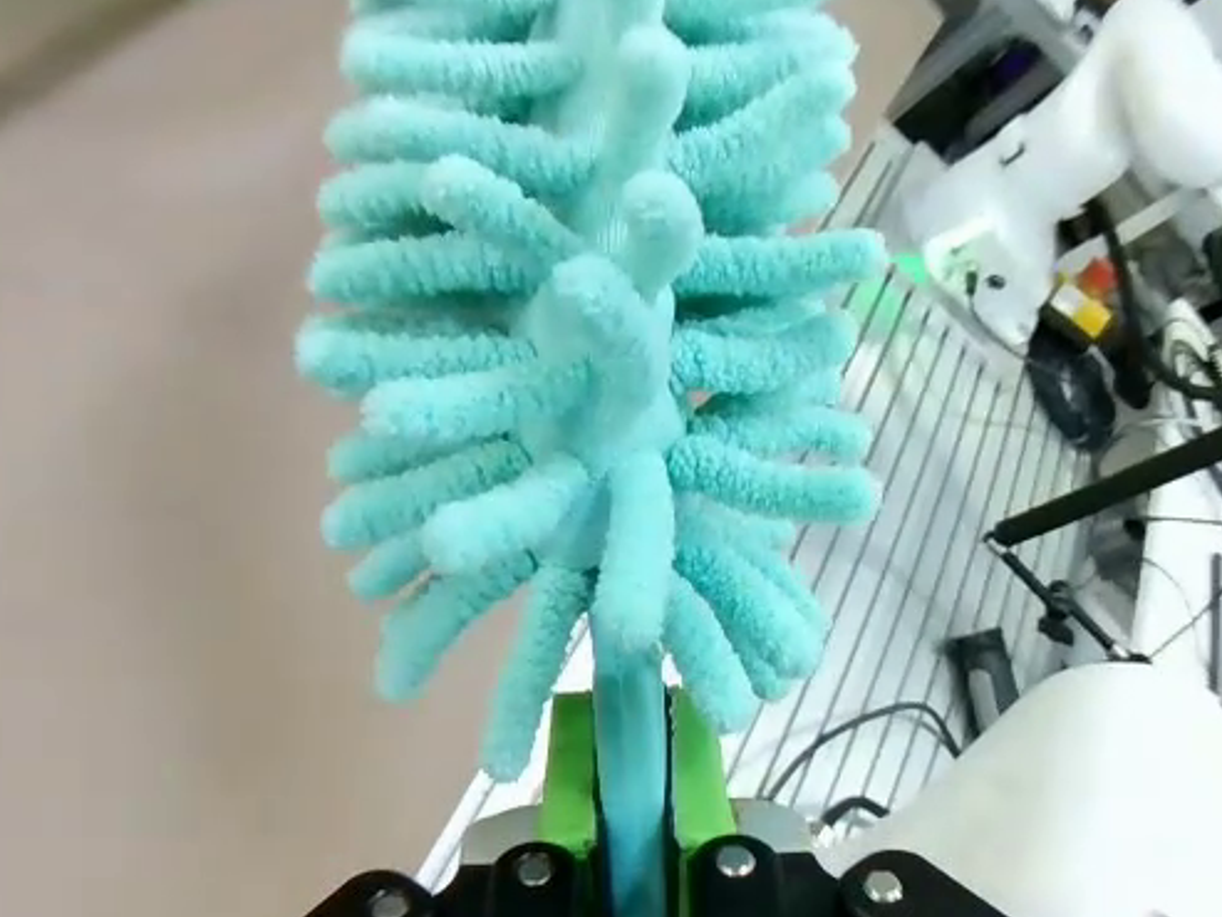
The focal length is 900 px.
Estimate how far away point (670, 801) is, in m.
0.12
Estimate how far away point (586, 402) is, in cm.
9.9
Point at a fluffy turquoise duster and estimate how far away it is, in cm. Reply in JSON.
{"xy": [583, 335], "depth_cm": 9.5}
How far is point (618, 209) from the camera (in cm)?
9.5
